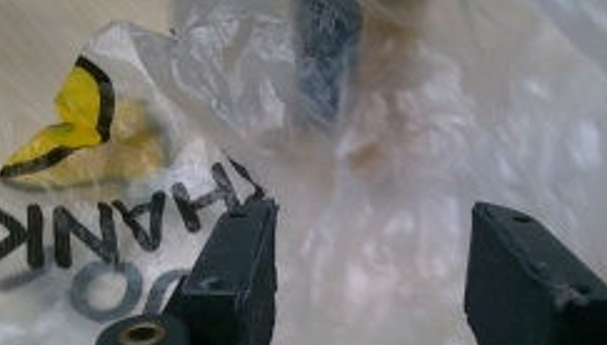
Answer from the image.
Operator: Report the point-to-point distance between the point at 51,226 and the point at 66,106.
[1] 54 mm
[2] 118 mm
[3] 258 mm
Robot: [1] 54 mm
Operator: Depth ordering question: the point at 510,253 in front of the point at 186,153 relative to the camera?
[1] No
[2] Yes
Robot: [2] Yes
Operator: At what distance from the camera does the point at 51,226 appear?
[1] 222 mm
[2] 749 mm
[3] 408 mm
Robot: [1] 222 mm
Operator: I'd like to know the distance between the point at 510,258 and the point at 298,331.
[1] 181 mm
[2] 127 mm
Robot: [2] 127 mm
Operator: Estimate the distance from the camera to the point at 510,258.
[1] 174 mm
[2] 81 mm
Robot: [2] 81 mm
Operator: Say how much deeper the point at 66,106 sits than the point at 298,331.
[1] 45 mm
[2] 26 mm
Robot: [1] 45 mm
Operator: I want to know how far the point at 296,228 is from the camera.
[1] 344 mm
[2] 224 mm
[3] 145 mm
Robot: [2] 224 mm
